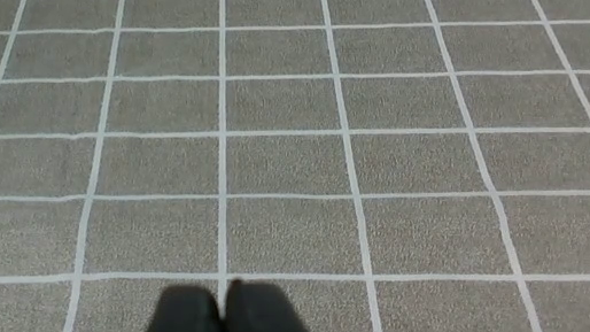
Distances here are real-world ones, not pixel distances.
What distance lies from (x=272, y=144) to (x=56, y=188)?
0.09m

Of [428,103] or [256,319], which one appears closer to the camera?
[256,319]

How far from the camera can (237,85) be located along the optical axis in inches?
17.48

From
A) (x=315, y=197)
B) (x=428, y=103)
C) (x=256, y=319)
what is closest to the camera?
(x=256, y=319)

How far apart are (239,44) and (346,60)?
49 mm

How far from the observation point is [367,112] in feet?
1.42

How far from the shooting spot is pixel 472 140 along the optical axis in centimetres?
42.1

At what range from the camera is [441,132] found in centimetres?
42.4

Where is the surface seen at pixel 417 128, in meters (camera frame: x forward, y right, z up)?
(0.425, 0.049, 0.015)

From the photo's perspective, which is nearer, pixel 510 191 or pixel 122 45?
pixel 510 191

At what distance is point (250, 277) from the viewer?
0.36 metres

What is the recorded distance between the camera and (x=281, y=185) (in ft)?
1.30

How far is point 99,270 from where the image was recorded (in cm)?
35.7

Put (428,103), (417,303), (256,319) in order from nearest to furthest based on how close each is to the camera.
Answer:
(256,319)
(417,303)
(428,103)

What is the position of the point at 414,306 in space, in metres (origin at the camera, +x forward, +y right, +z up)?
(0.351, 0.039, -0.046)

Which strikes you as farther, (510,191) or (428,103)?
(428,103)

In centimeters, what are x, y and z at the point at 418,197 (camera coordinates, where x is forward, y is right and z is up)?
(39.4, 4.5, -1.1)

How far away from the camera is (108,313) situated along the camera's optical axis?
0.34 metres

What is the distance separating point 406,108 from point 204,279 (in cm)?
12.7

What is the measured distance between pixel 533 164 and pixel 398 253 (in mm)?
75

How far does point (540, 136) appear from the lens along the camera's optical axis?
16.70 inches

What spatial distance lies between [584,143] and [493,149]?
0.04 metres

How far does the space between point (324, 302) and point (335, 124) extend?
0.10m
